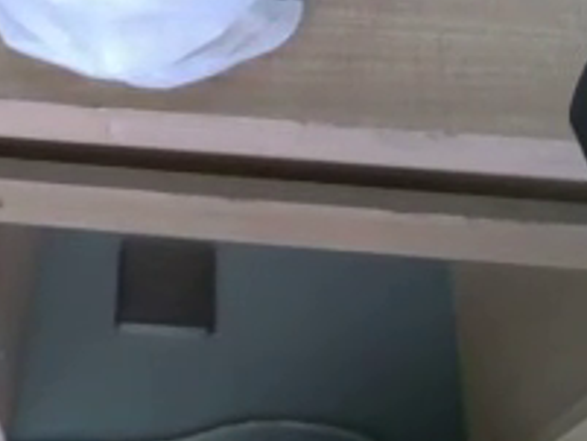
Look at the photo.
Question: Depth estimate for the spot at pixel (x=509, y=13), please.
1) 248mm
2) 458mm
Answer: 2

Question: Is the spot at pixel (x=445, y=290) or the spot at pixel (x=489, y=208) the nearer one?
1) the spot at pixel (x=489, y=208)
2) the spot at pixel (x=445, y=290)
Answer: 1

Question: I'd like to know the distance between the spot at pixel (x=489, y=208) and the spot at pixel (x=445, y=290).
1) 324mm
2) 688mm
3) 3097mm
4) 1460mm
Answer: 2

Question: Between the spot at pixel (x=521, y=407) and the spot at pixel (x=229, y=378), how much farther out is the latter?
1) 296mm
2) 143mm
Answer: 2

Question: Has the spot at pixel (x=395, y=33) got more than 1000mm of space between it and the camera?
1) Yes
2) No
Answer: 2

